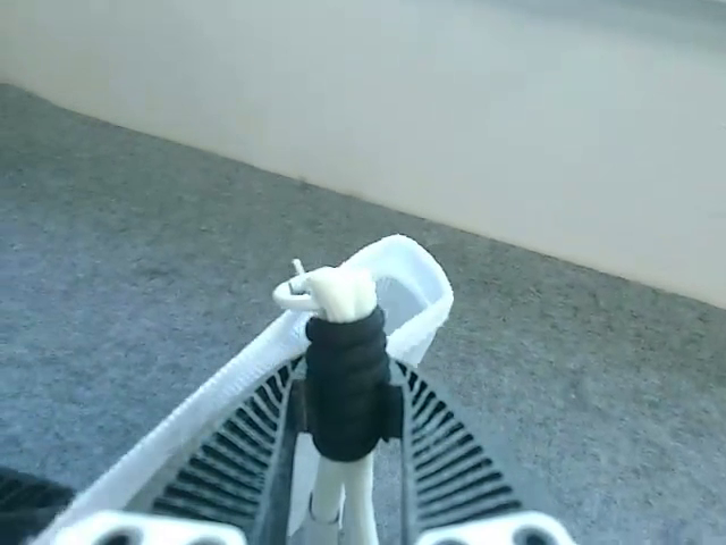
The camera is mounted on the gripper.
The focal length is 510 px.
distance between pixel (x=567, y=256) and pixel (x=30, y=65) (mm): 611
sensor-to-pixel (x=472, y=234) distance (mm): 438
pixel (x=689, y=243) camera distance (mm): 455
